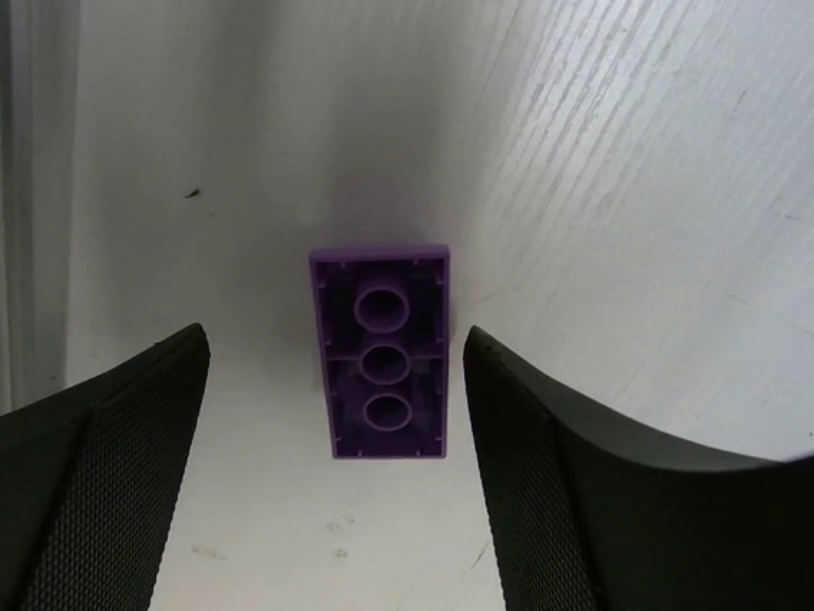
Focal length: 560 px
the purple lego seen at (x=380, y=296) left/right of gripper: right
